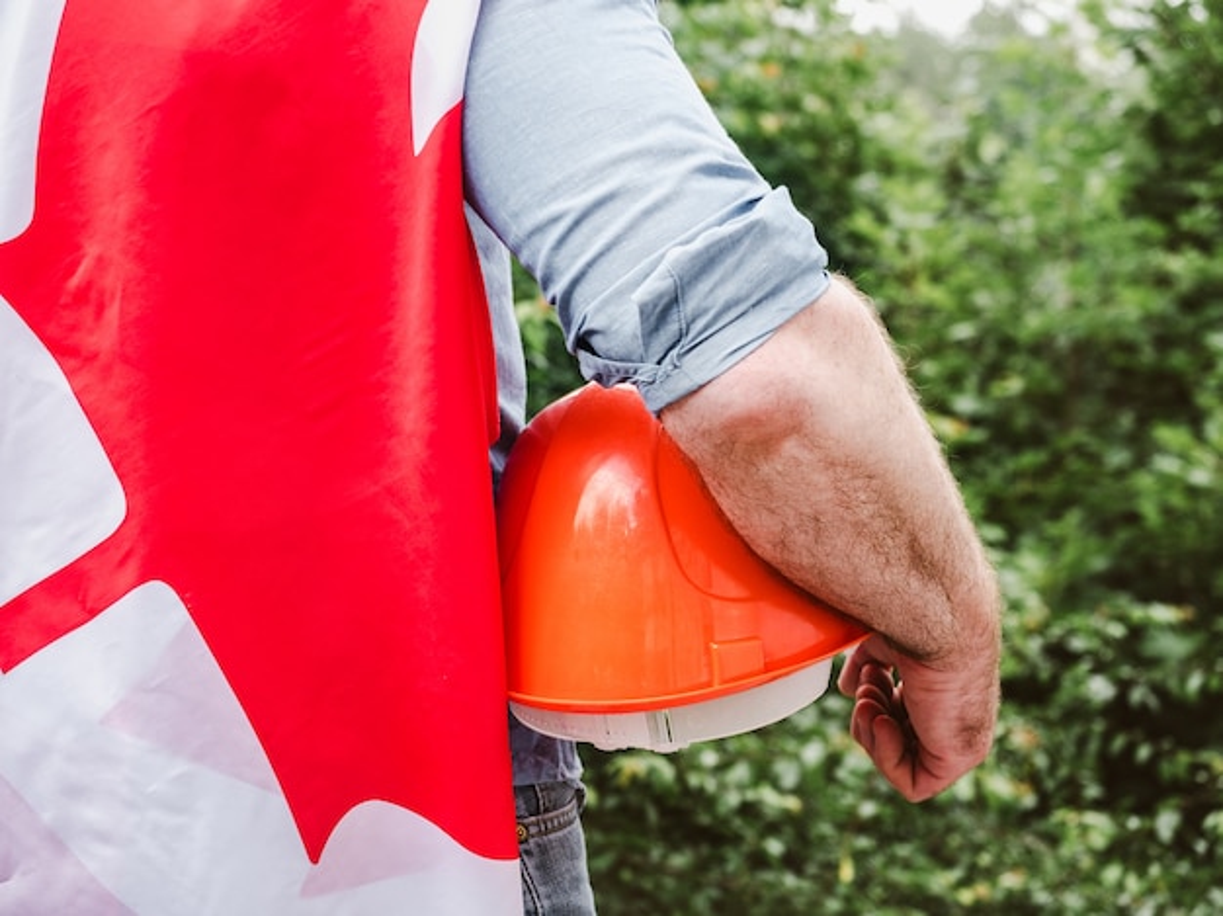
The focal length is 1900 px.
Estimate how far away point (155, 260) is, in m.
1.01
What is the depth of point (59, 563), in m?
1.03
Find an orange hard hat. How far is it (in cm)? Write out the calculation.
Pixel: (643, 588)
Opposite edges: (522, 436), (749, 729)
Size in pixels = sqrt((749 - 522)**2 + (729 - 436)**2) = 371 px
True size ~ 21.0 cm
Depth = focal length * true size / size in pixels = 1900 * 21.0 / 371 = 107.5 cm
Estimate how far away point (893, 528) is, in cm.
104.5
